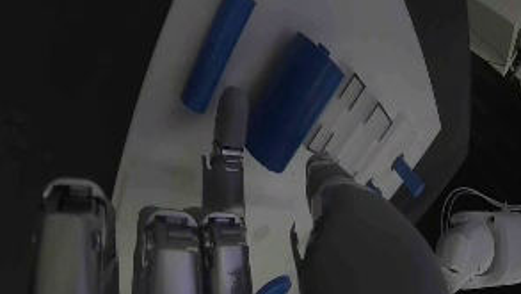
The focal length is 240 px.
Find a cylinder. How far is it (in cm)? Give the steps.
Pixel: (296, 95)
Edge pixels: (262, 85), (315, 121)
Apparent size = √((315 − 262)² + (121 − 85)²) = 64 px
Physical size ≈ 3.3 cm
Distance from the camera = focal length × physical size ÷ apparent size = 240 × 3.3 ÷ 64 = 12.4 cm
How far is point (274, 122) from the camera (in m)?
0.125
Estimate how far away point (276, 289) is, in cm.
31.7
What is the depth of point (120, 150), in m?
0.126
